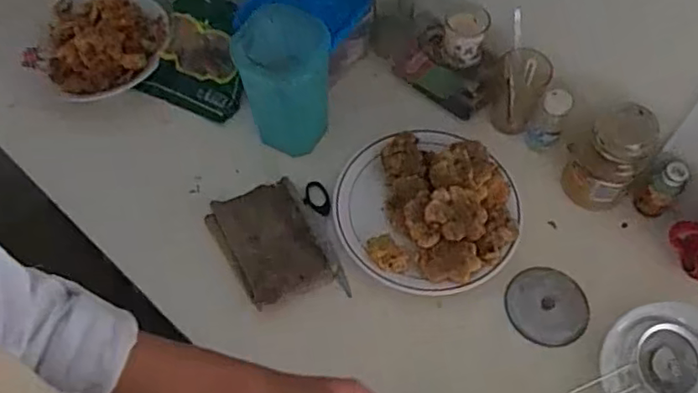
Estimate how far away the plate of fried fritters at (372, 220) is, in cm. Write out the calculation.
Opposite edges: (332, 212), (523, 212)
Real size: about 22.7 cm
Size in the image = 523 - 332 = 191 px
Focal length: about 610 px
Distance from the camera = focal length * real size / size in the image = 610 * 22.7 / 191 = 72.5 cm
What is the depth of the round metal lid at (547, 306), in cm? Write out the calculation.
Opposite edges: (503, 305), (589, 306)
Real size: about 9.6 cm
Size in the image = sqrt((589 - 503)^2 + (306 - 305)^2) = 86 px
Distance from the camera = focal length * real size / size in the image = 610 * 9.6 / 86 = 68.1 cm
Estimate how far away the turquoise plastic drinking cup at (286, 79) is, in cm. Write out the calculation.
Opposite edges: (281, 3), (281, 151)
Real size: about 18.2 cm
Size in the image = 151 - 3 = 148 px
Distance from the camera = focal length * real size / size in the image = 610 * 18.2 / 148 = 75.0 cm
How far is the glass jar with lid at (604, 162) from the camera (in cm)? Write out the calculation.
Opposite edges: (646, 107), (573, 202)
Real size: about 14.0 cm
Size in the image = sqrt((646 - 573)^2 + (202 - 107)^2) = 120 px
Distance from the camera = focal length * real size / size in the image = 610 * 14.0 / 120 = 71.2 cm
